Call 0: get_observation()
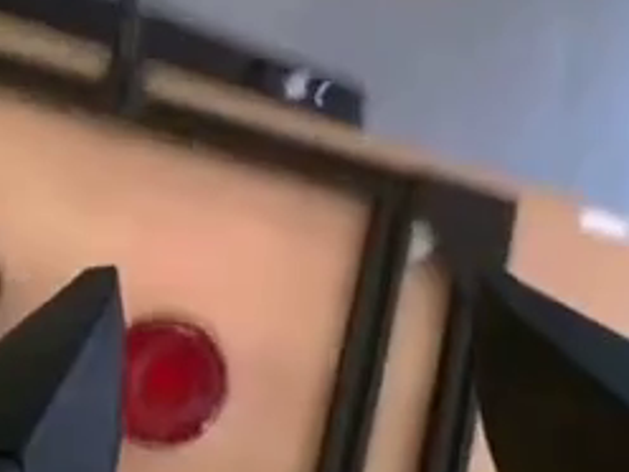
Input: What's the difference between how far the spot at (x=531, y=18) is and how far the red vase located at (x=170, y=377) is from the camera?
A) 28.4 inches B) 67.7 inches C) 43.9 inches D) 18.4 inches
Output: C)
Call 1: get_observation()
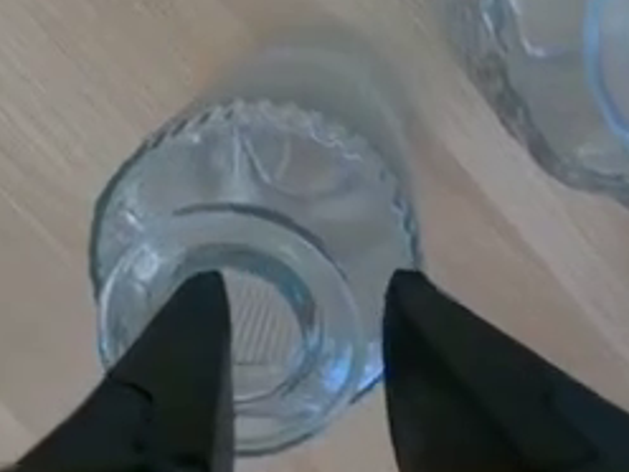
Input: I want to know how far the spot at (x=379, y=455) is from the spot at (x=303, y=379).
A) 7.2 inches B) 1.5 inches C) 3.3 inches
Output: A)
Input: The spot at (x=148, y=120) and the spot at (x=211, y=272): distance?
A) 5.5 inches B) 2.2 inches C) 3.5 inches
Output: A)
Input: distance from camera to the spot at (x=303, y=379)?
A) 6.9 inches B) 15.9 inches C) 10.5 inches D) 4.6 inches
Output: D)
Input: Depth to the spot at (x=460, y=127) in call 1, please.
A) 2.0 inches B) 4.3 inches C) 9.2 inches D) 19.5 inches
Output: C)
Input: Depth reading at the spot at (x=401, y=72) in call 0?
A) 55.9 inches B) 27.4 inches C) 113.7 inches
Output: A)
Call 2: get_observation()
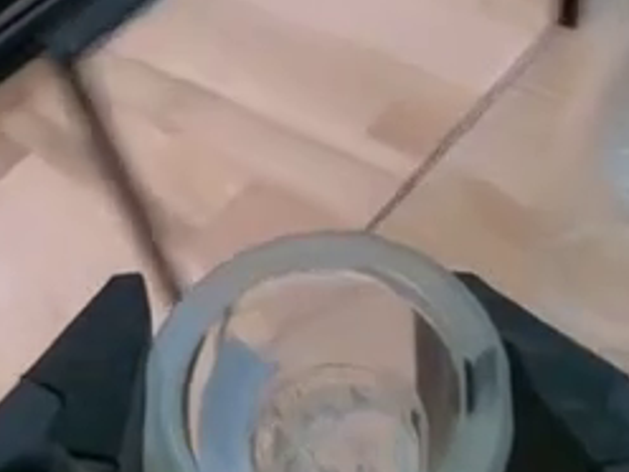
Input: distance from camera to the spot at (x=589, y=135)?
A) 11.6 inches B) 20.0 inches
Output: A)
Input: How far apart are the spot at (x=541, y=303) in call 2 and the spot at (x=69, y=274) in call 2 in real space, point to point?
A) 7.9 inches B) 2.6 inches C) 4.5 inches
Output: A)
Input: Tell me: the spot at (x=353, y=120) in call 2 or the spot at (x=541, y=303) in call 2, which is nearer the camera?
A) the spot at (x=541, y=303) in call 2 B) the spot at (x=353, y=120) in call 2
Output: A)
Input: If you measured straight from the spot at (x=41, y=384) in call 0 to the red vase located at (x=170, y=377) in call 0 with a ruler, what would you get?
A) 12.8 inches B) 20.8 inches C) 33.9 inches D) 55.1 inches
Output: A)
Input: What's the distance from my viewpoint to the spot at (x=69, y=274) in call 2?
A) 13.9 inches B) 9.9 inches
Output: A)
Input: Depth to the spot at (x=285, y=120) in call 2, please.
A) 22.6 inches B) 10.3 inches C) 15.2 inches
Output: C)
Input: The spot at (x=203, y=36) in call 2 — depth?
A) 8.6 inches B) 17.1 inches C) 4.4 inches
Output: B)
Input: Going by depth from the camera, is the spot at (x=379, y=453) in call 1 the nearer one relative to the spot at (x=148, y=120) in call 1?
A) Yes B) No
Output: B)
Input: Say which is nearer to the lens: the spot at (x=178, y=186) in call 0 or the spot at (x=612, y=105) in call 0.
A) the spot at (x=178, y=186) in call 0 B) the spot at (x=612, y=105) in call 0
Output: A)
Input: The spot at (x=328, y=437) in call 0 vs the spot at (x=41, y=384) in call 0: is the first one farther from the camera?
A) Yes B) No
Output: A)
